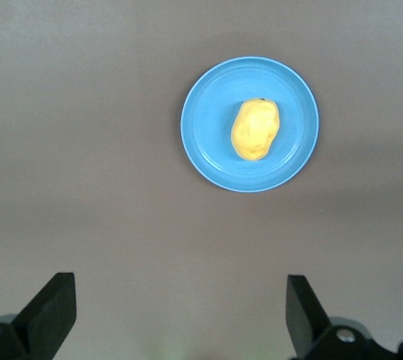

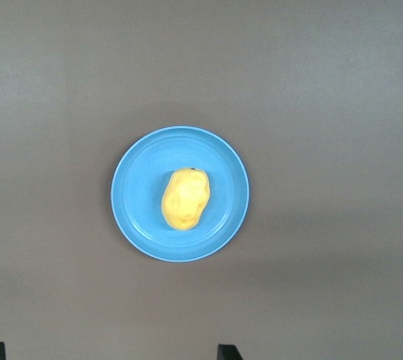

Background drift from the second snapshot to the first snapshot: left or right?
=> right
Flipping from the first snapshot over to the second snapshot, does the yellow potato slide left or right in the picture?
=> left
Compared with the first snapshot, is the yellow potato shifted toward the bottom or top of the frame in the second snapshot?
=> bottom
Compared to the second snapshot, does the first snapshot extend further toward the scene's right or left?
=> left
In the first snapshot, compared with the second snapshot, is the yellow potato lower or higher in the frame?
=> higher
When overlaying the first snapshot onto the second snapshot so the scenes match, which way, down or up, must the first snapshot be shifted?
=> down
